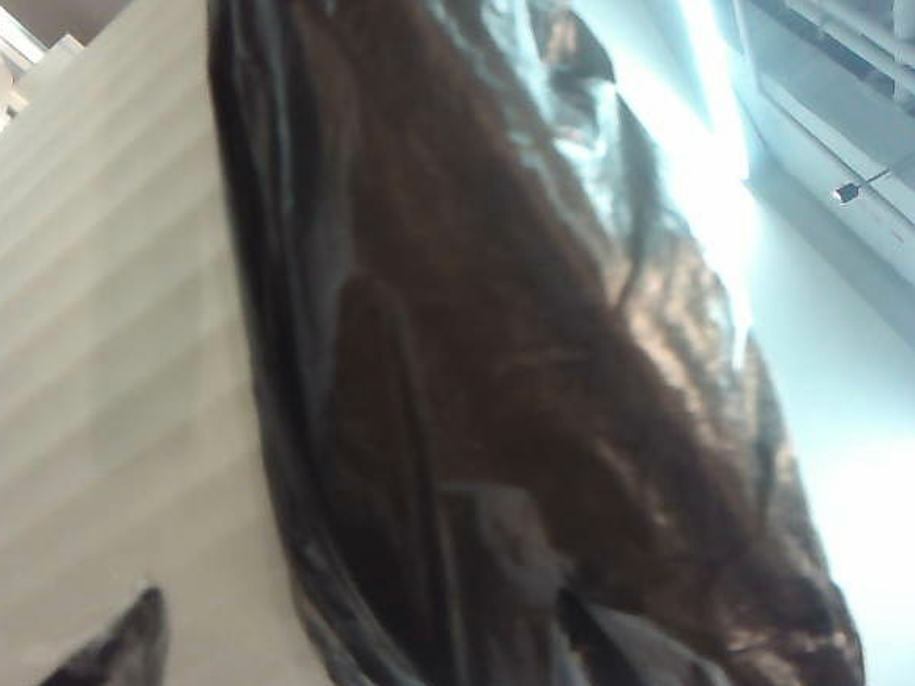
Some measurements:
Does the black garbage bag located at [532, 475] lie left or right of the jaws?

right

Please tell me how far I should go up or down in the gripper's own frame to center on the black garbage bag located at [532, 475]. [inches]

0.7 inches up

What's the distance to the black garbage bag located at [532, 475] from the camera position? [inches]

3.6 inches

